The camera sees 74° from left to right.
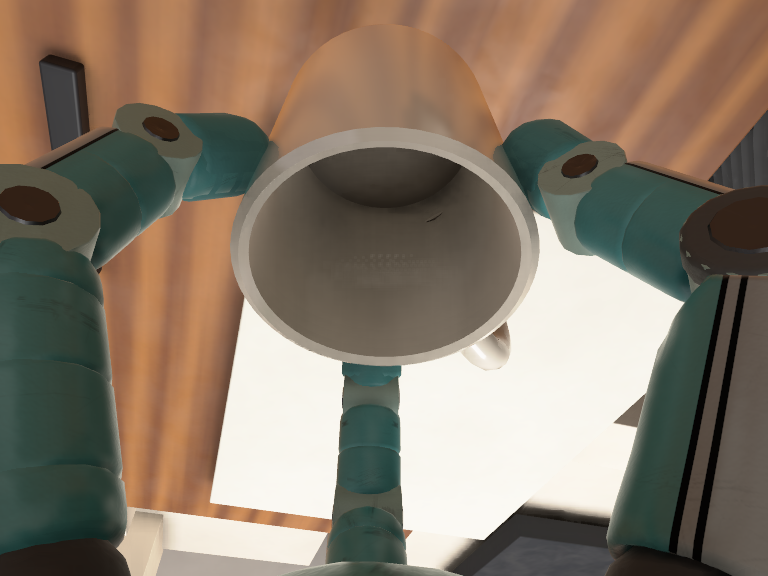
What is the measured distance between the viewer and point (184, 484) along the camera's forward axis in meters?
0.585

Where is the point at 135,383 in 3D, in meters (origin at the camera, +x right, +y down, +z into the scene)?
(-0.222, 0.085, 0.456)

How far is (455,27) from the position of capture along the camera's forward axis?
25.6cm

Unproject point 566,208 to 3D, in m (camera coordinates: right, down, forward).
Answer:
(0.034, -0.015, 0.095)

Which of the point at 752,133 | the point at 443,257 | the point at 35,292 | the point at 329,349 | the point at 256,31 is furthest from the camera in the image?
the point at 752,133

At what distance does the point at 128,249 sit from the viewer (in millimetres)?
353

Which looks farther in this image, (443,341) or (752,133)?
(752,133)

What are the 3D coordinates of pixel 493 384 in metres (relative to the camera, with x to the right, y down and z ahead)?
(0.089, 0.078, 0.413)

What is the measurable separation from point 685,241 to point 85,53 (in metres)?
0.300

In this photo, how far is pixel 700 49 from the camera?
0.859 feet

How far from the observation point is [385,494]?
133 millimetres

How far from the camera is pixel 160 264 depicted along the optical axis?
36.2 cm

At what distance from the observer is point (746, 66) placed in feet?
0.878

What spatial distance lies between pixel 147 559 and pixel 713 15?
122.1 cm

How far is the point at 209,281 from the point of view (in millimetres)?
373

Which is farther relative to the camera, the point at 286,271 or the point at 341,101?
the point at 286,271

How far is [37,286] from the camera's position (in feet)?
0.204

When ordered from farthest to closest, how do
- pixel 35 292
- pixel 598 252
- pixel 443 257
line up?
1. pixel 443 257
2. pixel 598 252
3. pixel 35 292

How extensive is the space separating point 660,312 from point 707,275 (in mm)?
324

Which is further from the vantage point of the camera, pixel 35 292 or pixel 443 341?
pixel 443 341

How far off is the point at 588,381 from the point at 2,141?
17.10 inches

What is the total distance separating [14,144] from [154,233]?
90 mm

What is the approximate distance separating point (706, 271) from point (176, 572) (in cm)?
185.4
